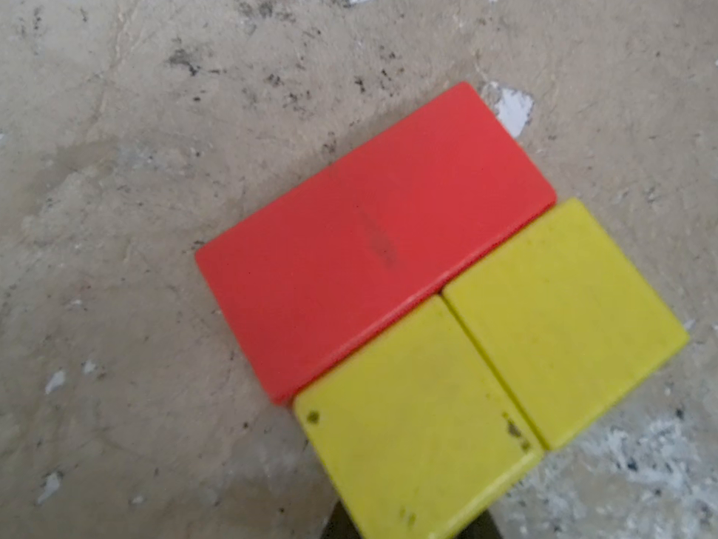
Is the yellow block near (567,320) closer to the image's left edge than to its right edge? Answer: no
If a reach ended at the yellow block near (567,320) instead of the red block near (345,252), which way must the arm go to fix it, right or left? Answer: left
